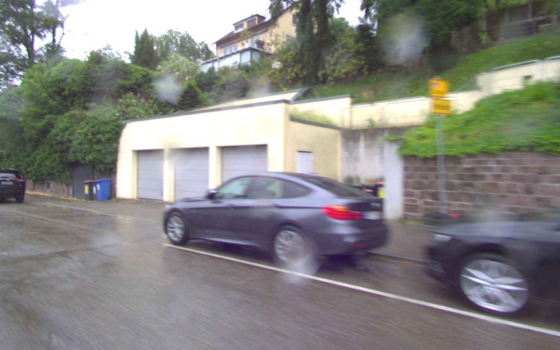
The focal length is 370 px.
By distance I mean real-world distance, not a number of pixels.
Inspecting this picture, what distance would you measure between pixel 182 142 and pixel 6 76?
2809 centimetres

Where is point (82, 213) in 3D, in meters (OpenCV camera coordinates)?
(-7.49, 1.39, 13.84)

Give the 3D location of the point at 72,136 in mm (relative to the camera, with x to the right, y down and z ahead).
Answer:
(-11246, -1997, 19684)

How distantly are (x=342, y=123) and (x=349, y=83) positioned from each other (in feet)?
15.1

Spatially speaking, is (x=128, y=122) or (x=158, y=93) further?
(x=158, y=93)

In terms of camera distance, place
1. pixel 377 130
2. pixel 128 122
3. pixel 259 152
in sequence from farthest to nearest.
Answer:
1. pixel 128 122
2. pixel 377 130
3. pixel 259 152

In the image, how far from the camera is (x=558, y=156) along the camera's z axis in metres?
8.02

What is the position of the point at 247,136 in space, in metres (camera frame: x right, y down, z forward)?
(-1.18, -1.36, 13.26)

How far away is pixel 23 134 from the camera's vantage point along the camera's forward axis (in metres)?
23.7

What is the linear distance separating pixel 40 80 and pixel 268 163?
17.0 m

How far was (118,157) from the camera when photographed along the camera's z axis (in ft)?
60.5

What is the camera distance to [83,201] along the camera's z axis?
18.8m

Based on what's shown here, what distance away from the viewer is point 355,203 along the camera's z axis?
5.57 m

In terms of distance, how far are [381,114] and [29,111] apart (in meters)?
19.8

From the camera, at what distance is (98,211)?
45.5ft

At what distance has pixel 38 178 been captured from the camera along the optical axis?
2462 centimetres

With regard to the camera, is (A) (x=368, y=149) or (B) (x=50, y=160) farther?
(B) (x=50, y=160)

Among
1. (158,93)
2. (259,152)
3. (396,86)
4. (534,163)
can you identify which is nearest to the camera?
(534,163)

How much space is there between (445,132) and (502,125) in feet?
5.66

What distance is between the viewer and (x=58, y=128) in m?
20.1

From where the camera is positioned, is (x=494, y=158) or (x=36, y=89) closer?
(x=494, y=158)

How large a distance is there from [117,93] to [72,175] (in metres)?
5.97

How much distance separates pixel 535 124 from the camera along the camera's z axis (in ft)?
28.2
